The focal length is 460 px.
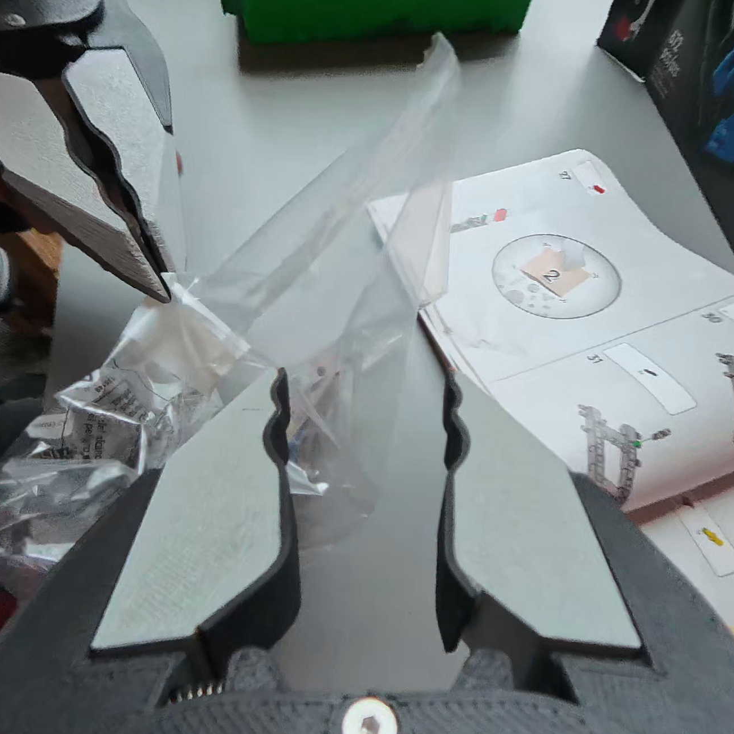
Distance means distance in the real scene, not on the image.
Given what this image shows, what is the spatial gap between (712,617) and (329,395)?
0.146 m

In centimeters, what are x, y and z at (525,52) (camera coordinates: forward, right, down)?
(47.1, 15.2, -29.7)

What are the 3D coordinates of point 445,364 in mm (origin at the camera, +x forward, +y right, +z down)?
(297, 51, 0)

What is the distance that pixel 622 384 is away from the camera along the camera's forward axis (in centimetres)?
25.0

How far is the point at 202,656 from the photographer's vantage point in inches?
2.31

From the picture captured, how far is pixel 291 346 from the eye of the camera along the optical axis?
18.6cm

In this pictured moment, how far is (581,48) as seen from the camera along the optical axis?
474mm

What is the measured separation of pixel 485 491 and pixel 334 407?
113 millimetres

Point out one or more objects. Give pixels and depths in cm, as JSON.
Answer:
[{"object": "open instruction booklet", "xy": [647, 343], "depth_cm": 27.0}, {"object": "bag", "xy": [101, 437], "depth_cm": 13.5}, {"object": "table", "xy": [295, 120], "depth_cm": 42.1}]

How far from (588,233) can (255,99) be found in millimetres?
310

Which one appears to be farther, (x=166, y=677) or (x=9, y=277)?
(x=9, y=277)

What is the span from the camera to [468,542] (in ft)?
0.243

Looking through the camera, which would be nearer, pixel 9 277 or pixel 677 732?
pixel 677 732

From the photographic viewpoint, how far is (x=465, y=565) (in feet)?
0.229

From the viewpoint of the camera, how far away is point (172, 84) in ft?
1.466

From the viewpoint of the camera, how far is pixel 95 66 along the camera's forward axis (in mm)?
185

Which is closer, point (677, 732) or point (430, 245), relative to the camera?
point (677, 732)

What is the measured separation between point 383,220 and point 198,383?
241 mm
